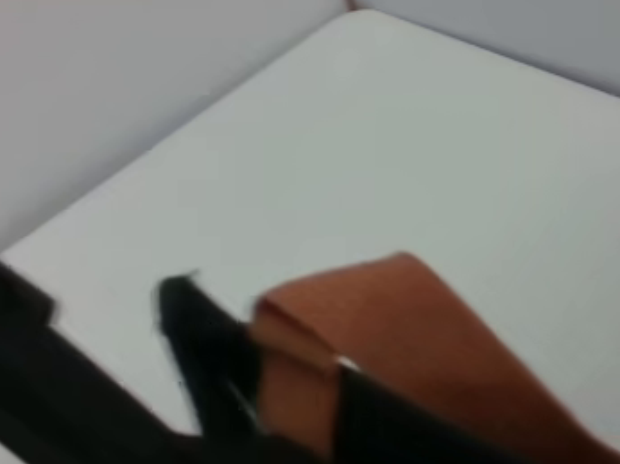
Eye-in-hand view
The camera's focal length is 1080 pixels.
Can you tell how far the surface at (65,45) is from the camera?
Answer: 0.718 m
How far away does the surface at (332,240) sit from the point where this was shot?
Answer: 0.604 m
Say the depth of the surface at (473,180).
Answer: 0.598 m
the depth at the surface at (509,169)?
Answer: 0.593 m
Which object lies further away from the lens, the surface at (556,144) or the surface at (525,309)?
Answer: The surface at (556,144)
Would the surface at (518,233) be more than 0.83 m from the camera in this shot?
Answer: No
